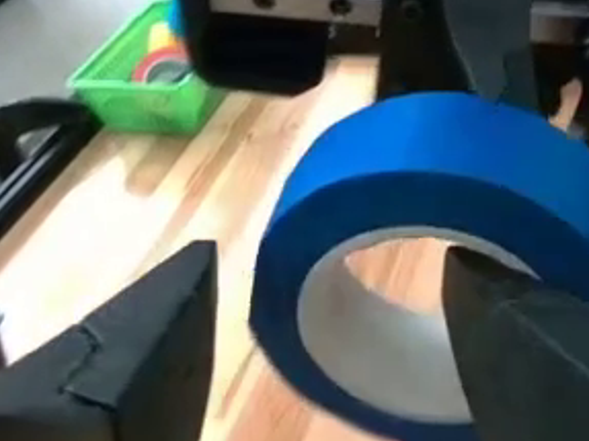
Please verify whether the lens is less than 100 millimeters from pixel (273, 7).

No.

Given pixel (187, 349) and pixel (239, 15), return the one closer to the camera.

Should be pixel (187, 349).

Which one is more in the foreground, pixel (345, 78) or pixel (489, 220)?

Pixel (489, 220) is the nearer one.

